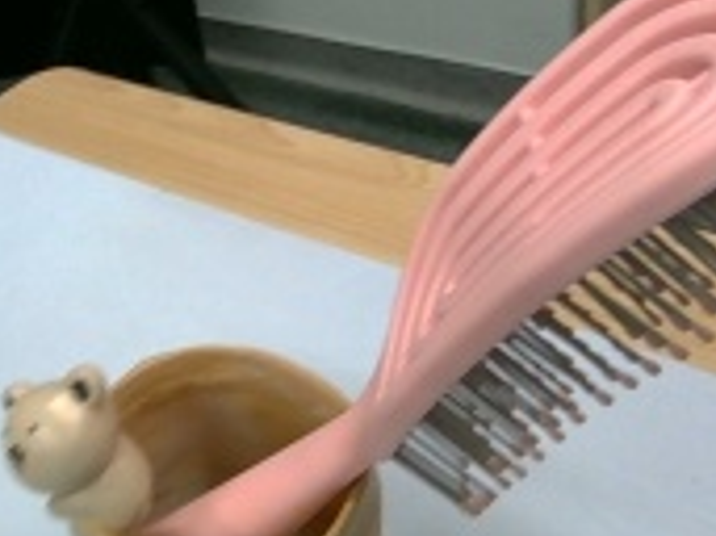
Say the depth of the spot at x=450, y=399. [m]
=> 0.170 metres
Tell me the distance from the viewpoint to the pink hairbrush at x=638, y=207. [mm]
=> 137 millimetres
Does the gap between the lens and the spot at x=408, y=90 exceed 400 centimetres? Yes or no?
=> no
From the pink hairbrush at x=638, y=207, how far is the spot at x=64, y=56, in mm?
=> 1502 millimetres
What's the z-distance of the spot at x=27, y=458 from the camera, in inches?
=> 7.7 inches
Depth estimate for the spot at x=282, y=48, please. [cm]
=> 169.2 centimetres
